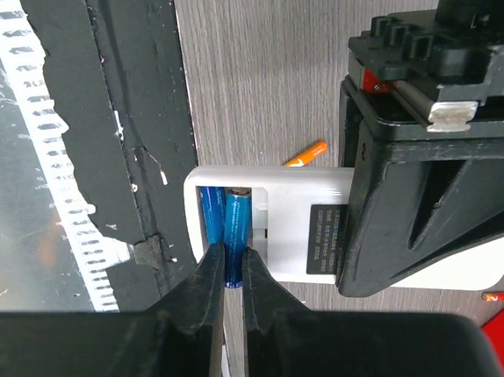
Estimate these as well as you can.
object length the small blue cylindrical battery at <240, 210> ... 40 mm.
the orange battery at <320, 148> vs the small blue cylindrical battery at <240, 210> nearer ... The small blue cylindrical battery.
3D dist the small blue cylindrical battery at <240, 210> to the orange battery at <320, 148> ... 201 mm.
